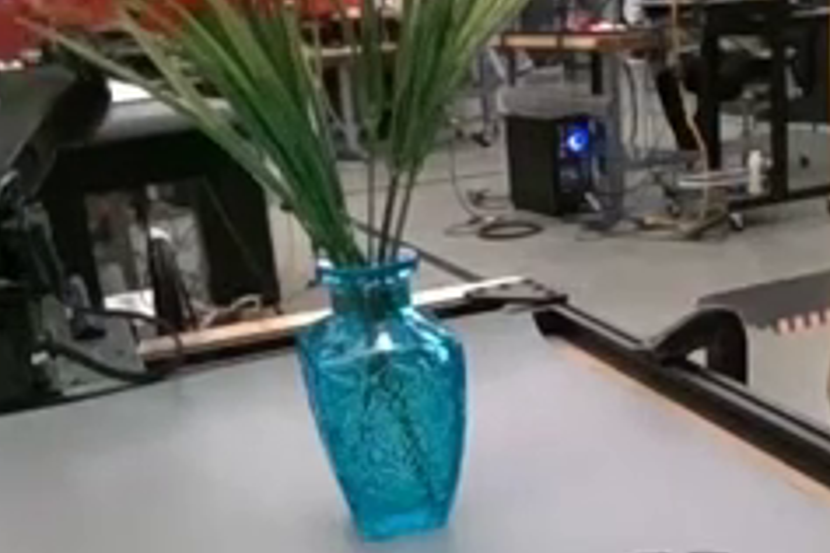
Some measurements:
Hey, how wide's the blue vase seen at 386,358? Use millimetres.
71 millimetres
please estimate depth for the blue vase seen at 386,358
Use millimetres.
519 millimetres
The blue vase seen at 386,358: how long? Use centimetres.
12.7 centimetres
